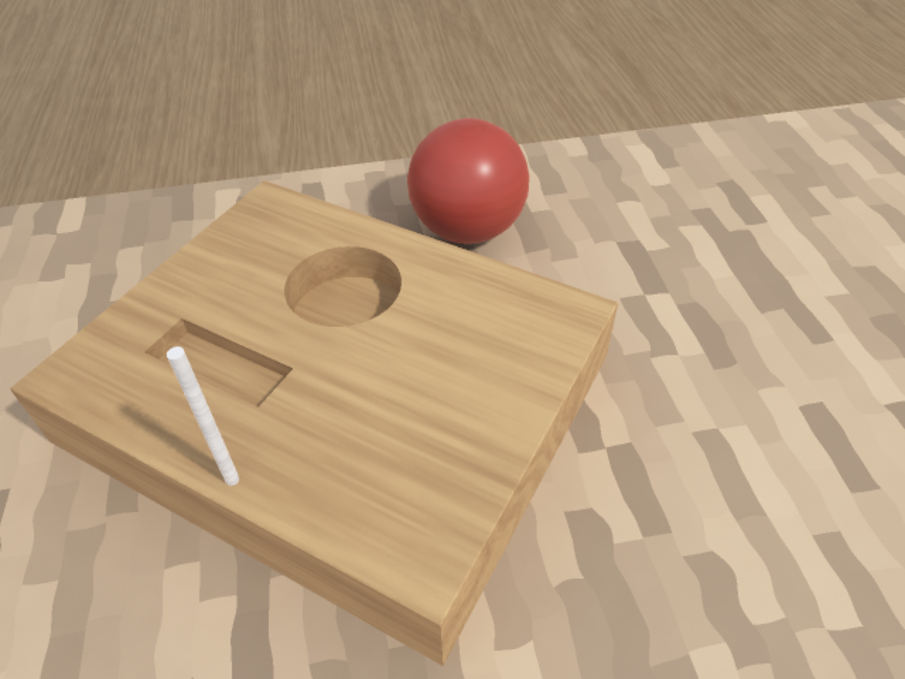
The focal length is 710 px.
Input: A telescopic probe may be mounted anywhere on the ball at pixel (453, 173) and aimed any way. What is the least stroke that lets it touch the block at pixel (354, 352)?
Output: Around 0.7 inches.
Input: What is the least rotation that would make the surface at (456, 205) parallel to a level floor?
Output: Around 77 deg.
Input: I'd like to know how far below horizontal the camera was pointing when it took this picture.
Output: Around 48 deg.
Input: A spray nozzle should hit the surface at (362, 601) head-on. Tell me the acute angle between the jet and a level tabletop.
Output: Around 0 deg.
